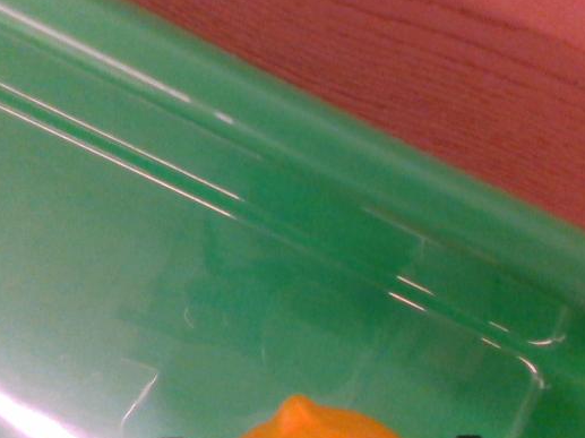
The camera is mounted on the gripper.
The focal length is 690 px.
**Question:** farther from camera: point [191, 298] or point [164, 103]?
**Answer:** point [191, 298]

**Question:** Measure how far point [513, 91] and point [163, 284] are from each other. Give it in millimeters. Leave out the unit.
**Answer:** 140

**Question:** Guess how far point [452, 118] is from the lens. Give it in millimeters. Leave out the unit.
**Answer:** 243

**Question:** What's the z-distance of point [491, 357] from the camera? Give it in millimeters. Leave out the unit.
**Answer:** 243

